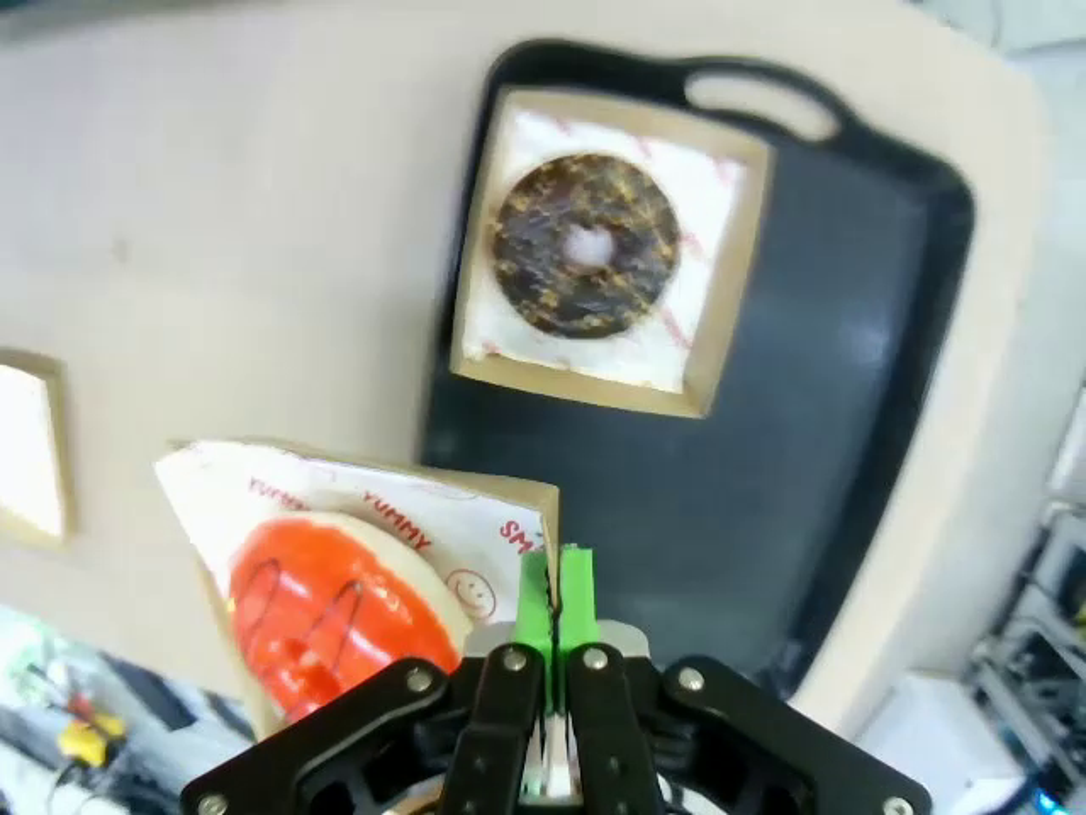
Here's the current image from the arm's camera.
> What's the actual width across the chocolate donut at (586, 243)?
about 3.5 in
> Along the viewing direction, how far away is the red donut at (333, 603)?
about 5.6 in
